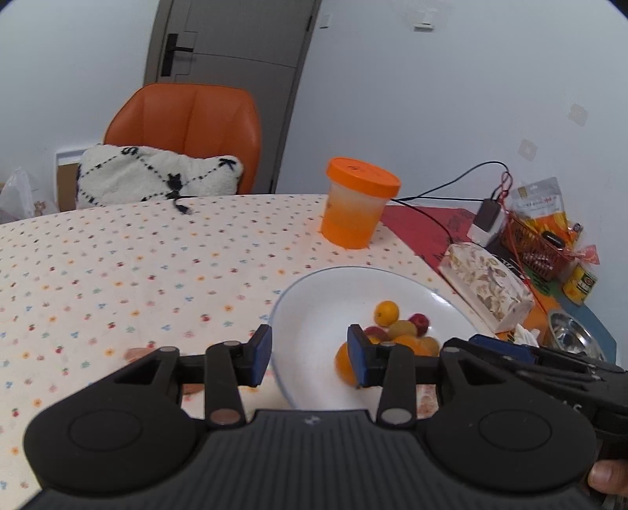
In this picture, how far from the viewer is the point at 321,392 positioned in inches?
8.10

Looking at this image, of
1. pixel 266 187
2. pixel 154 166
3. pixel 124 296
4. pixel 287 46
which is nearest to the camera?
pixel 124 296

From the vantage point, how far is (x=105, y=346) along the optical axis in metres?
0.19

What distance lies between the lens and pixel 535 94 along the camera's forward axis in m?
0.54

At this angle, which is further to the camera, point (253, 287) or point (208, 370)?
point (253, 287)

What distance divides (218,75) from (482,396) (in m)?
1.68

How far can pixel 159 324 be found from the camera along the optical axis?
0.22m

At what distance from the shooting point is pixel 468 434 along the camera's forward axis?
0.05 m

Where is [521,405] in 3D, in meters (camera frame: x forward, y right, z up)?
(0.052, 0.053, -0.036)

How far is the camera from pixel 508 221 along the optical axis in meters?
0.60

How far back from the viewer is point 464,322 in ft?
0.87

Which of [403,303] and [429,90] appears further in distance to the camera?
[429,90]

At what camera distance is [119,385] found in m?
0.06

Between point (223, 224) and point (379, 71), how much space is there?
1.06 metres

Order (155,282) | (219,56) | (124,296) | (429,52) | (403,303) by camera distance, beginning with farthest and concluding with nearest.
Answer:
(219,56), (429,52), (403,303), (155,282), (124,296)

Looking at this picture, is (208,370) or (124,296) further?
(124,296)

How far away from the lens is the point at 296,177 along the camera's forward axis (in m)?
1.68

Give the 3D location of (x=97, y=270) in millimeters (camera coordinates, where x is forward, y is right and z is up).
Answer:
(250, -228, -9)

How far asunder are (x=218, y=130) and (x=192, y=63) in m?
0.84

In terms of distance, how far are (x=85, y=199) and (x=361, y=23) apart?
1342 millimetres

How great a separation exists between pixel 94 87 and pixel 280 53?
3.411 feet

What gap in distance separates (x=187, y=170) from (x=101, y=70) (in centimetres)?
102.3

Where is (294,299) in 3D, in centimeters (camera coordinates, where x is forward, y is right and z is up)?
(24.5, -1.4, -3.1)
